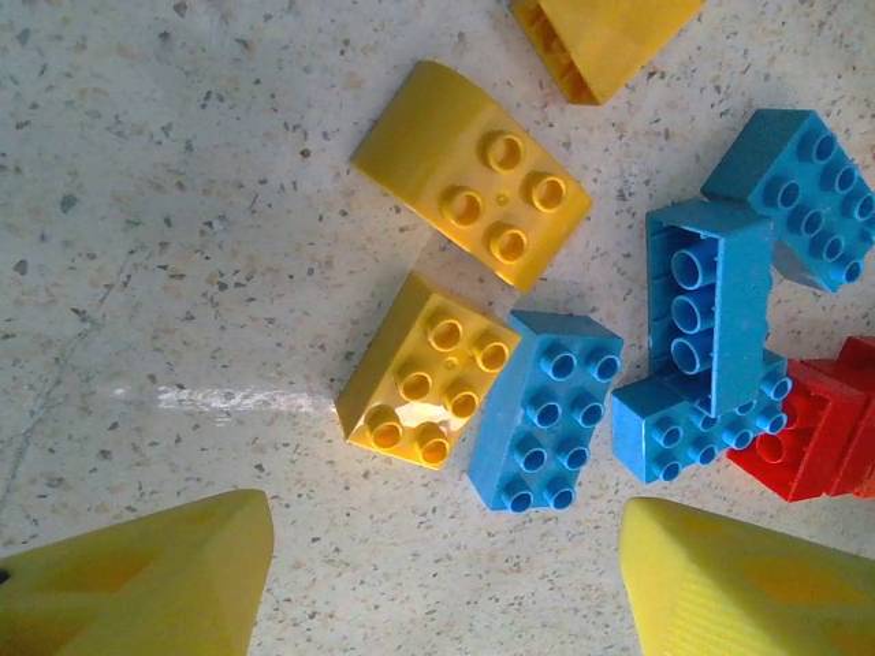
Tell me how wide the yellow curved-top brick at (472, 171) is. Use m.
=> 0.032 m
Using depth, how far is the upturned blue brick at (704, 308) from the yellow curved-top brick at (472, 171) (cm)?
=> 9.0 cm
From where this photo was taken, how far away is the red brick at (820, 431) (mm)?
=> 196 mm
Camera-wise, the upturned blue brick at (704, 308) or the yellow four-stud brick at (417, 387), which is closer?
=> the yellow four-stud brick
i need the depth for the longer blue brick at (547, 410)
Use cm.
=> 16.2 cm
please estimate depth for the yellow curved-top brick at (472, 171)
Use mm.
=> 127 mm
